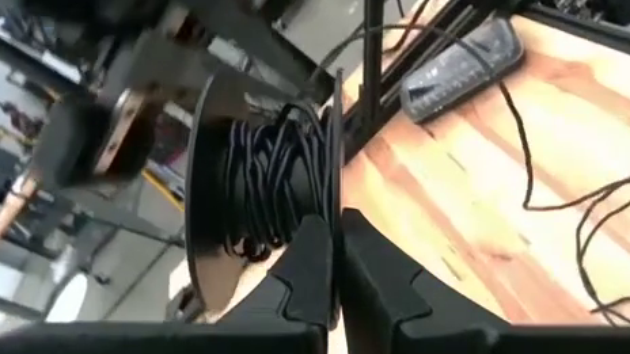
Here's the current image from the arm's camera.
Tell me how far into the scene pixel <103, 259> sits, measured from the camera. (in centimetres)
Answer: Around 395.0 centimetres.
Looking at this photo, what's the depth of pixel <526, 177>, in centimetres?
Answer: Approximately 43.7 centimetres.
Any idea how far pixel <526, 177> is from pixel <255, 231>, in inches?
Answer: Looks like 14.9 inches.
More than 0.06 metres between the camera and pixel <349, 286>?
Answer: Yes.
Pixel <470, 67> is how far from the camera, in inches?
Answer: Depth: 20.9 inches.
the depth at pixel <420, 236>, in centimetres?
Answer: Approximately 49.6 centimetres.
